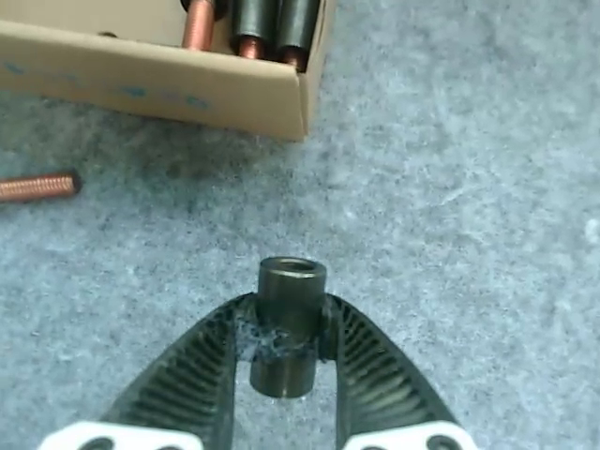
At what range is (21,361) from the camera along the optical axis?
0.16 meters

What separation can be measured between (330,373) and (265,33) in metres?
0.13

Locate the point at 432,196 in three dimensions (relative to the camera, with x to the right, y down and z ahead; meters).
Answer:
(0.048, -0.011, 0.166)

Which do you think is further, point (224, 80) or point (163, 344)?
point (163, 344)

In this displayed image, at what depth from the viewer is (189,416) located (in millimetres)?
78

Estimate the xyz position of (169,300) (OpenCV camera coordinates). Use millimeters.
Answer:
(-55, 29, 164)

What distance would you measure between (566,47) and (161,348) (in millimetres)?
202

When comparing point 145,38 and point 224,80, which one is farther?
point 145,38

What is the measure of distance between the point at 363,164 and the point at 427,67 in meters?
0.05

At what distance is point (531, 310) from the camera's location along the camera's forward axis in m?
0.16

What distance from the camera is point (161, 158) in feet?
0.57

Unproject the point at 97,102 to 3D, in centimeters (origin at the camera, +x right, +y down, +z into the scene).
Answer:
(-8.8, -5.0, 17.4)

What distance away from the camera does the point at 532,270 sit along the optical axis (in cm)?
16.0

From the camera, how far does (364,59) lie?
0.581 ft

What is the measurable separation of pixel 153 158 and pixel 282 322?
102 mm

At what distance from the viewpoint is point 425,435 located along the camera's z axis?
7.4cm

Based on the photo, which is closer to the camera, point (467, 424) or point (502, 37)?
point (467, 424)

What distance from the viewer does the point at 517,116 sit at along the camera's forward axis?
17.0 cm

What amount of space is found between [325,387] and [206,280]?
0.198 ft

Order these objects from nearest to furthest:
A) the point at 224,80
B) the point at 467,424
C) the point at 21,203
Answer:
the point at 224,80 < the point at 467,424 < the point at 21,203

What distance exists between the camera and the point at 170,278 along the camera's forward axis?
16.5 cm

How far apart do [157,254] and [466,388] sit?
0.13 meters

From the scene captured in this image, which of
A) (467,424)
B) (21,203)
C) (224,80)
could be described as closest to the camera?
(224,80)
